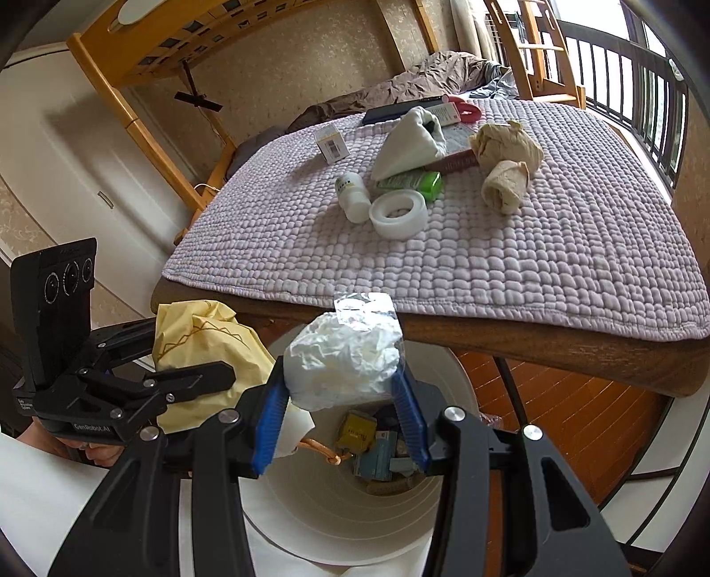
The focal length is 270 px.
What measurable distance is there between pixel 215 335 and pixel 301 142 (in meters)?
0.452

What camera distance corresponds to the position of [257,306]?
0.253 metres

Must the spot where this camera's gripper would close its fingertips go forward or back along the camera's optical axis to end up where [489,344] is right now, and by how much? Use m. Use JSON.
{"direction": "forward", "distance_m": 0.024}

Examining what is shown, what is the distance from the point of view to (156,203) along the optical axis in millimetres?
1406

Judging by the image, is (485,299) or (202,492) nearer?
(202,492)

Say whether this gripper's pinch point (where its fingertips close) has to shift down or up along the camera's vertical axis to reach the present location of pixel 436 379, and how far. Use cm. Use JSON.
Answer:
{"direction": "down", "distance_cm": 3.7}

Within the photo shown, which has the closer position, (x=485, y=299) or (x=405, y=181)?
(x=485, y=299)

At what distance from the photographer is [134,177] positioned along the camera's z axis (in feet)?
4.015

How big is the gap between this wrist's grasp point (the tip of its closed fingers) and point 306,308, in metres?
0.107

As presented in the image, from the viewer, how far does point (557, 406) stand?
2.485ft

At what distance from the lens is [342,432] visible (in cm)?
44.4

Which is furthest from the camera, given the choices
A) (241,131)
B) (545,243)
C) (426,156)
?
(241,131)

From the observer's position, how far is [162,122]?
5.167ft

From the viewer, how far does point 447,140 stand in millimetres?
252

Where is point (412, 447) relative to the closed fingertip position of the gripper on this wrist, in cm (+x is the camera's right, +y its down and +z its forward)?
(2.0, 1.0, -5.4)

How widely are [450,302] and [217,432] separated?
0.507 feet

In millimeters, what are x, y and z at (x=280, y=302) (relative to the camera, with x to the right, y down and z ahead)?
(-56, 2, 242)

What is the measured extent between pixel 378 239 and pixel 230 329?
14.1 centimetres

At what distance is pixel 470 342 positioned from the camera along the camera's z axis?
0.524 ft

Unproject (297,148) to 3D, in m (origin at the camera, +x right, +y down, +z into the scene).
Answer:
(-0.082, -0.274, 0.438)

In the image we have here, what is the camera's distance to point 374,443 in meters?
0.415

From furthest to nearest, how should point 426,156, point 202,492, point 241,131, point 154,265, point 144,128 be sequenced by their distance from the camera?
point 241,131 > point 154,265 > point 144,128 > point 426,156 > point 202,492

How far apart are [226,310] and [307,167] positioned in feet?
0.960

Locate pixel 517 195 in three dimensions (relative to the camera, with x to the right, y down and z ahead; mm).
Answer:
(136, -82, 173)

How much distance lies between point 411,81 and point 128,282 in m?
2.179

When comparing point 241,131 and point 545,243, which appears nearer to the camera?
point 545,243

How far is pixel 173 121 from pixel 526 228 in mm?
2591
